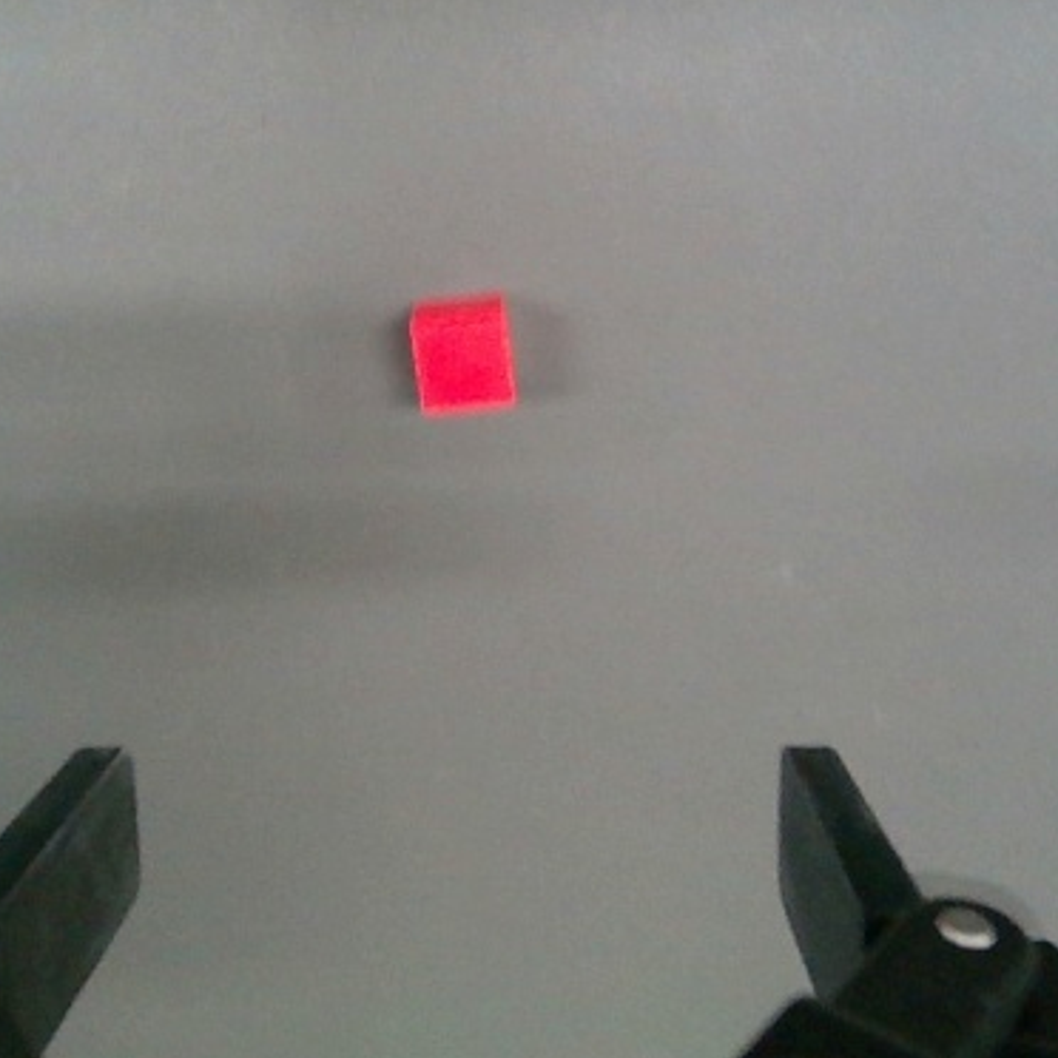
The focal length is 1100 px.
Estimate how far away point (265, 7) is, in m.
0.41
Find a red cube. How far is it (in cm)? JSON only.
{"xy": [459, 337], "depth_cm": 41.5}
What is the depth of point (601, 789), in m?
0.51
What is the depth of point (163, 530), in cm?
46.8
